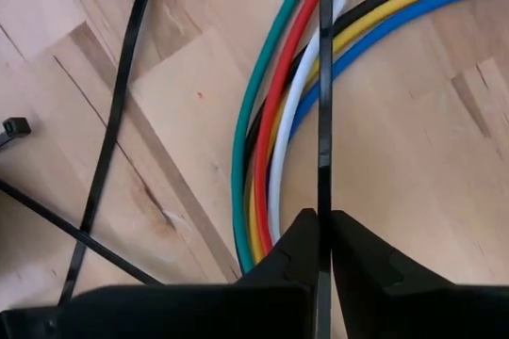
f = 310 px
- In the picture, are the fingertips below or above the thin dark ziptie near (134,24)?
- Below
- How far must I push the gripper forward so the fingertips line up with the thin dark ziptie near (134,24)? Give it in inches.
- 1.5 in
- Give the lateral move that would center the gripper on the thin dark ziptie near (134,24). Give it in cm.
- Left: 7.7 cm
